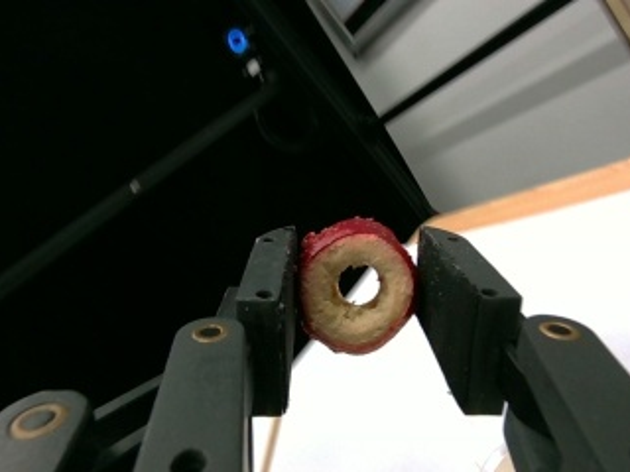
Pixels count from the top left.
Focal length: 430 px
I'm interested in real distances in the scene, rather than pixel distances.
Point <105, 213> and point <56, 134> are 25 cm apart.
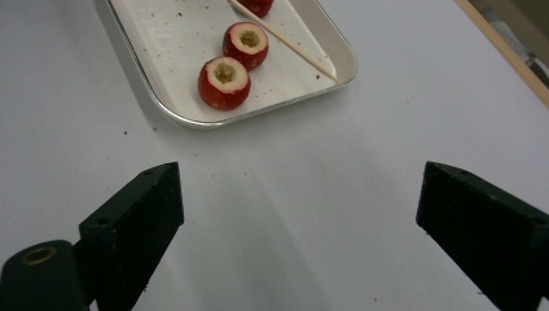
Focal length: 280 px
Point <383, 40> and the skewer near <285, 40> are 11 cm apart.
